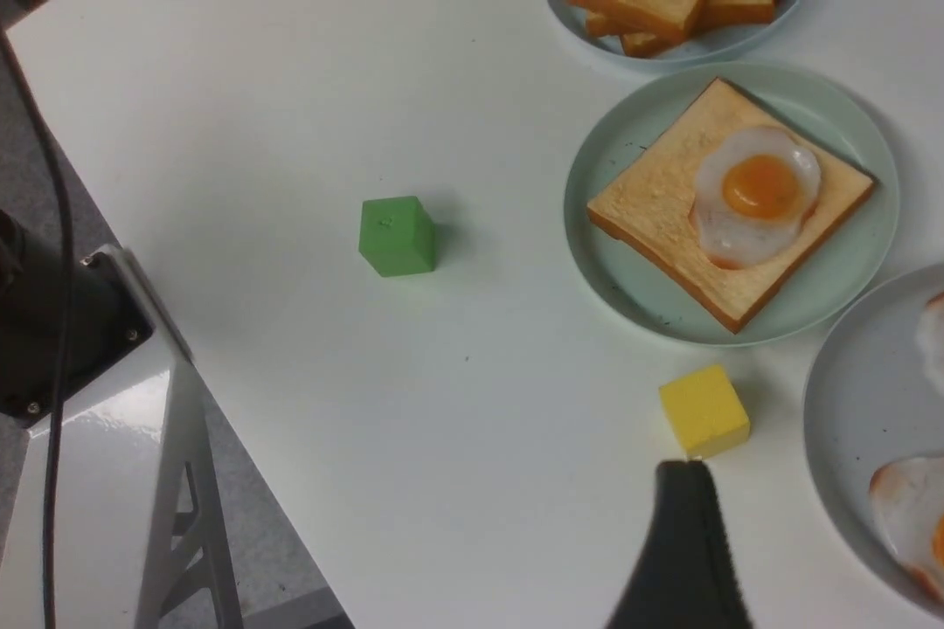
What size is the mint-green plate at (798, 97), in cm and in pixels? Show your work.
Real size ≈ 18.8 cm
Opposite edges: (566, 228), (897, 181)
Apparent size = √((897 - 566)² + (228 - 181)²) = 334 px
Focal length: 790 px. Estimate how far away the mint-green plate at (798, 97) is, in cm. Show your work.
Distance = focal length × real size / apparent size = 790 × 18.8 / 334 = 44.5 cm
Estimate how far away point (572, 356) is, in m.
0.46
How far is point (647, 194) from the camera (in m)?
0.47
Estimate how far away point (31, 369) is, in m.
0.47
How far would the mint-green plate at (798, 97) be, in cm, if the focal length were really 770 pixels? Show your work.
Distance = focal length × real size / apparent size = 770 × 18.8 / 334 = 43.3 cm
